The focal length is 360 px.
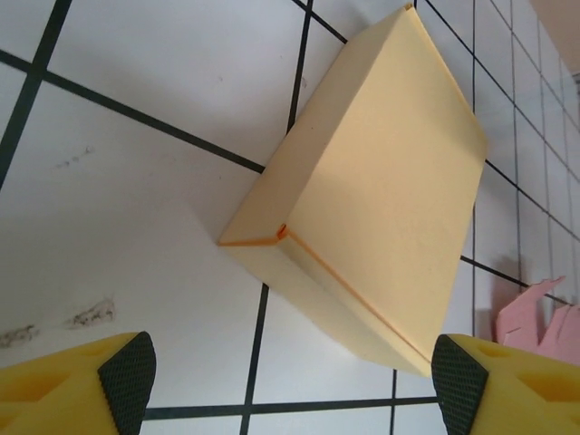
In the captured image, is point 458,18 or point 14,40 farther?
point 458,18

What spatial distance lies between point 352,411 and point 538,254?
327 mm

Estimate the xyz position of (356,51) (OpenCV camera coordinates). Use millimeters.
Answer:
(36, -88, 186)

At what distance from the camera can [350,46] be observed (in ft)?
0.66

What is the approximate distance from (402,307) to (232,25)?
5.71 inches

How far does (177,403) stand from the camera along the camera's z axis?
0.413ft

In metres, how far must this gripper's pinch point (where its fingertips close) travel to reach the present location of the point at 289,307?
0.07

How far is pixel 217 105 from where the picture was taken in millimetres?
152

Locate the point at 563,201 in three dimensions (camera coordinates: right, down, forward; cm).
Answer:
(37.2, -2.4, 48.0)

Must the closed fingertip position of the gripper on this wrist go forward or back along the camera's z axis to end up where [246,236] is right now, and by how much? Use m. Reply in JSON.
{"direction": "forward", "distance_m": 0.036}

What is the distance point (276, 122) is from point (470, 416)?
138mm

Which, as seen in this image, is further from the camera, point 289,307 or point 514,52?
point 514,52

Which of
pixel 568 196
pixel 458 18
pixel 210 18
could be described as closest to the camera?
pixel 210 18

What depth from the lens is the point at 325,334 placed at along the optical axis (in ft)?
0.57

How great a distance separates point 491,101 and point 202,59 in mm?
320

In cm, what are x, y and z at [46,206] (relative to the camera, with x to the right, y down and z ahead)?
(-7.4, -0.4, 10.8)

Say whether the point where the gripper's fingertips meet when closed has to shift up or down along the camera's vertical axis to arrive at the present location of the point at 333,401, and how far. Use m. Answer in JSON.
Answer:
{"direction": "down", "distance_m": 0.054}

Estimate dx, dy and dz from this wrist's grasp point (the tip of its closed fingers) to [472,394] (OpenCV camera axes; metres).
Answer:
(0.037, 0.003, -0.019)

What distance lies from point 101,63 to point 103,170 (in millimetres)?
38

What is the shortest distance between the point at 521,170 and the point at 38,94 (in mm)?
431

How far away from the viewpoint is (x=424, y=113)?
17.8cm

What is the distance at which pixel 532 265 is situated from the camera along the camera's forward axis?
0.37 meters

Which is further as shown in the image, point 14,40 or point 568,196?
point 568,196

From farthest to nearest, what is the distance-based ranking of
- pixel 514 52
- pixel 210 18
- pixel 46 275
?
pixel 514 52 > pixel 210 18 > pixel 46 275

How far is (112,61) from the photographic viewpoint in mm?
126

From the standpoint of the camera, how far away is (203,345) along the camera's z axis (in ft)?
0.44

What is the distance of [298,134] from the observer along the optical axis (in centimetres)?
16.3
